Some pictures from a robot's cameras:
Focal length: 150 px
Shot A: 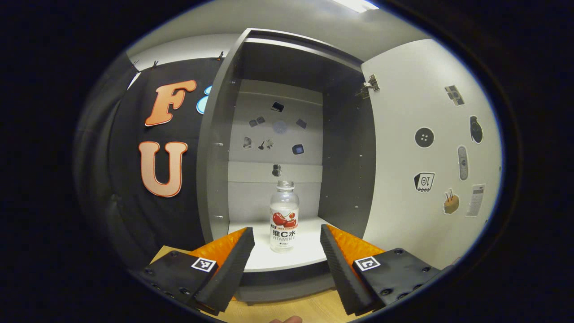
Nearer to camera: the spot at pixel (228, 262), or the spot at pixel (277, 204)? spot at pixel (228, 262)
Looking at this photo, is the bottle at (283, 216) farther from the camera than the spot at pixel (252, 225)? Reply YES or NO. NO
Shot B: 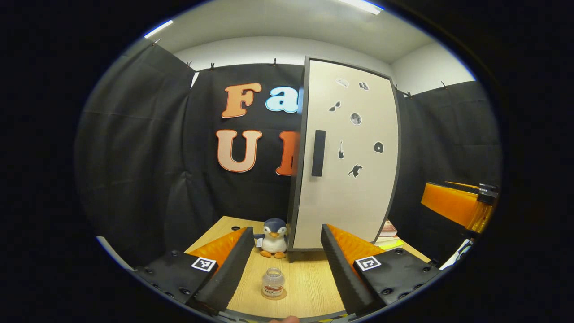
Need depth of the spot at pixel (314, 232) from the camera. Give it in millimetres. 439
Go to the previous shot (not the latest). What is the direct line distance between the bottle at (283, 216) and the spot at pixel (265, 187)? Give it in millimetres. 219
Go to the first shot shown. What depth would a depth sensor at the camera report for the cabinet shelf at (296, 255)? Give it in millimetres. 265
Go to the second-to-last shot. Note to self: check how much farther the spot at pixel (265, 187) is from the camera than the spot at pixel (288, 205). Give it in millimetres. 202
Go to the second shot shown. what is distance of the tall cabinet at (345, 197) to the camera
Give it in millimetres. 425
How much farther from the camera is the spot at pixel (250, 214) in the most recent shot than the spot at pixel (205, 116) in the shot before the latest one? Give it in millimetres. 762
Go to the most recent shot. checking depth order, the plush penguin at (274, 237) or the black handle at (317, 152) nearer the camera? black handle
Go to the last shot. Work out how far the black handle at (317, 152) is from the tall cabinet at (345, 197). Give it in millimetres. 197
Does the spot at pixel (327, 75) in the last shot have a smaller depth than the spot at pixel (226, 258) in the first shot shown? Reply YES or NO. NO
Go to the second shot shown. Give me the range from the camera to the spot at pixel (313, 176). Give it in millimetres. 423
